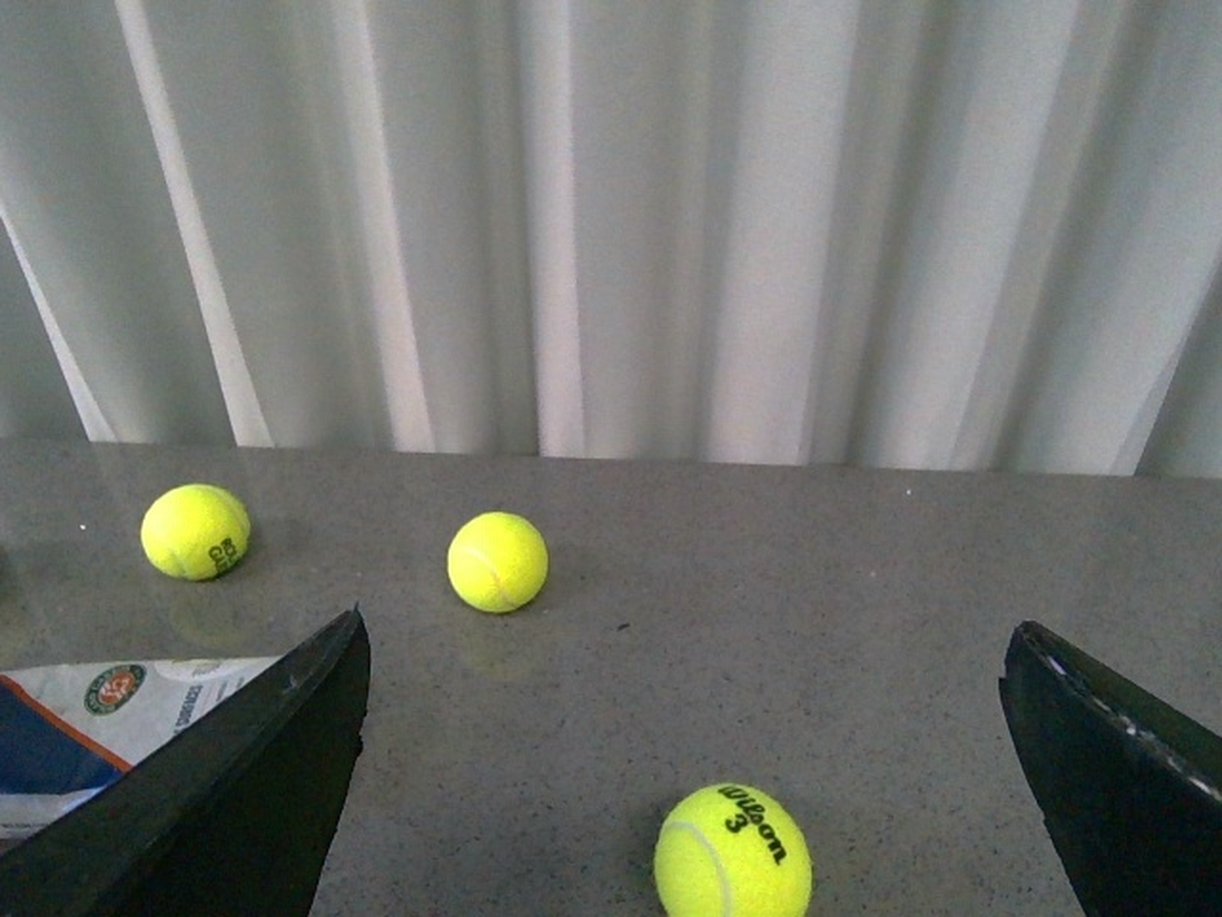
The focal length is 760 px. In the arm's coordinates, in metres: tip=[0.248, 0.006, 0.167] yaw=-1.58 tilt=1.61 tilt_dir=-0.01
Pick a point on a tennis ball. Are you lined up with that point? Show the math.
Tennis ball: at (732, 858)
Spot straight below the gripper: below the picture
Gap right in the picture ~ 0.035 m
Gap up in the picture ~ 0.123 m
Picture right, in the arm's axes = (cos(yaw), sin(yaw)) = (cos(-1.58), sin(-1.58)) = (-0.009, -1.000)
Picture up, in the arm's axes = (-sin(yaw), cos(yaw)) = (1.000, -0.009)
Move = gap right * picture right + gap up * picture up = 0.035 * (-0.009, -1.000) + 0.123 * (1.000, -0.009) = (0.123, -0.036) m
Goal = tip + move = (0.248, 0.006) + (0.123, -0.036) = (0.371, -0.030) m
Distance to move = sqrt(0.123**2 + (-0.036)**2) = 0.128 m
Lined up (within 0.02 m)? 0.128 >= 0.02, so no
